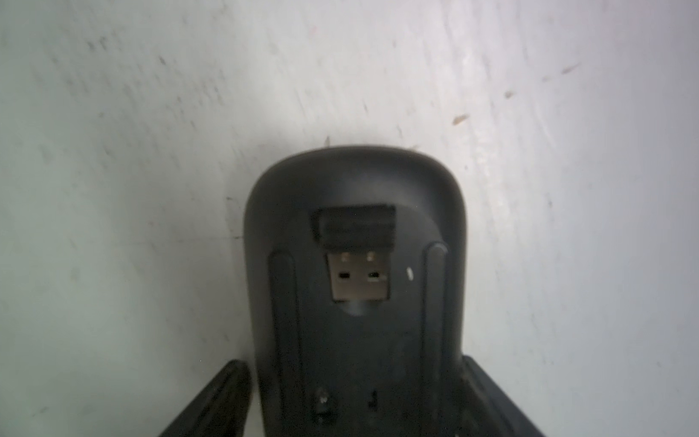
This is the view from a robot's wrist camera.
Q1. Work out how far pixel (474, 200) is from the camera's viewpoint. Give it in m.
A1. 0.081 metres, roughly.

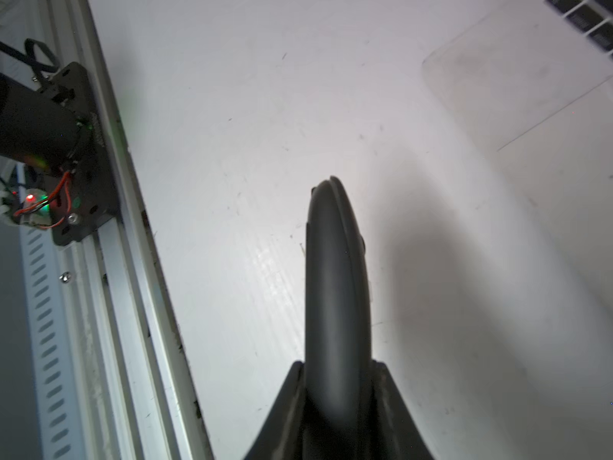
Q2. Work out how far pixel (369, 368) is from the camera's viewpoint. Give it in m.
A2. 0.068 metres, roughly.

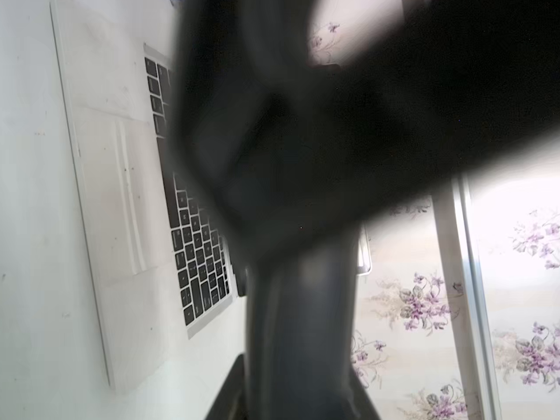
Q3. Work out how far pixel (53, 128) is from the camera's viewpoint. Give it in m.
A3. 0.224 metres, roughly.

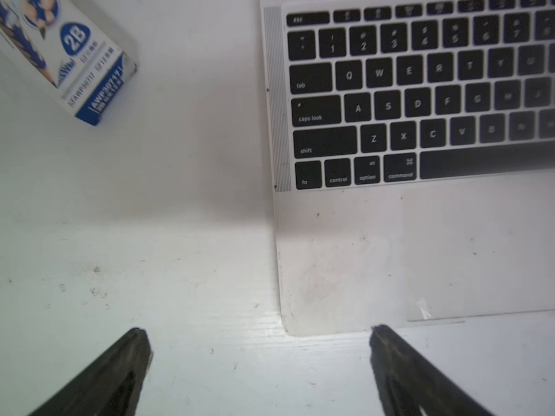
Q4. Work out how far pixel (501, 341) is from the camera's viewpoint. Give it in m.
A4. 0.181 metres, roughly.

